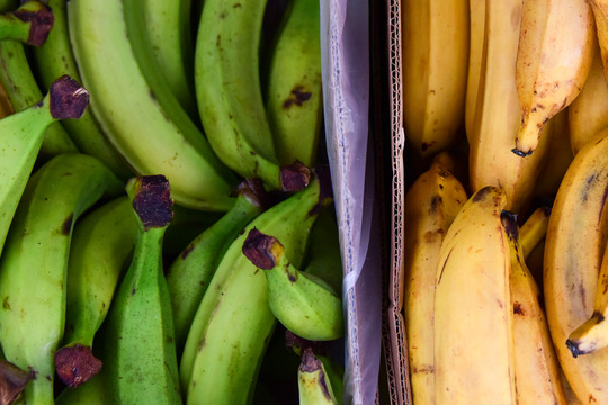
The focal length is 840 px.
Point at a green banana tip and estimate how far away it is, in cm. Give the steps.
Pixel: (152, 200)
Opposite edges: (146, 176), (159, 227)
Span in pixels = √((159 − 146)² + (227 − 176)²) = 53 px
Real span ≈ 3.4 cm
Depth = focal length × real span / span in pixels = 840 × 3.4 / 53 = 53.9 cm
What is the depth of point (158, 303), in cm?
55.5
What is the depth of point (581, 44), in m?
0.509
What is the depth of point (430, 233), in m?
0.576
